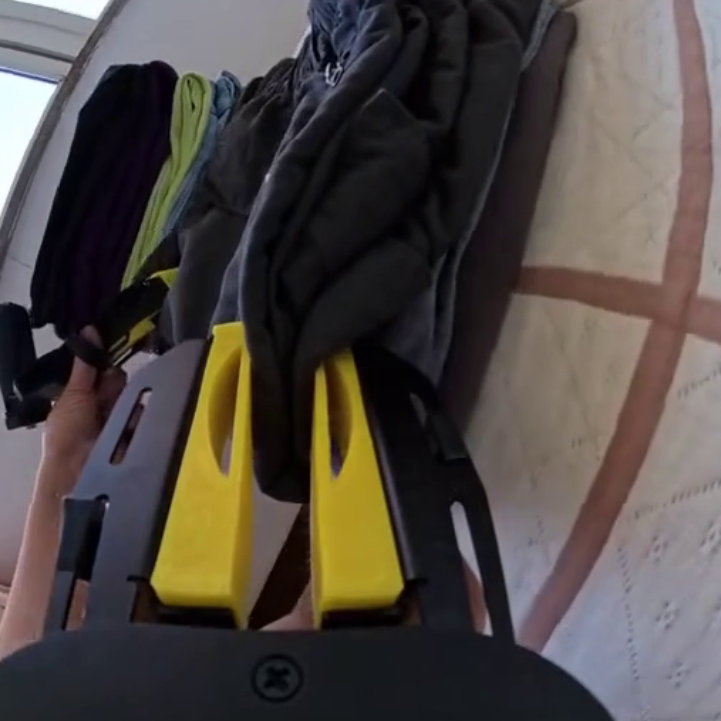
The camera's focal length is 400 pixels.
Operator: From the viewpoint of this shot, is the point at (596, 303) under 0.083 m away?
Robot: no
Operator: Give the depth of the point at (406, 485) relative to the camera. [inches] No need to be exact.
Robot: about 3 in
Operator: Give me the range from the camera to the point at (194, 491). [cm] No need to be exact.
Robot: about 7 cm
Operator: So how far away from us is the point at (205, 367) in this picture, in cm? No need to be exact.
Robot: about 10 cm
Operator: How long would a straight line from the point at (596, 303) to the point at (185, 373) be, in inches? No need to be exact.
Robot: about 5 in
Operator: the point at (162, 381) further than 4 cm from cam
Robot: yes
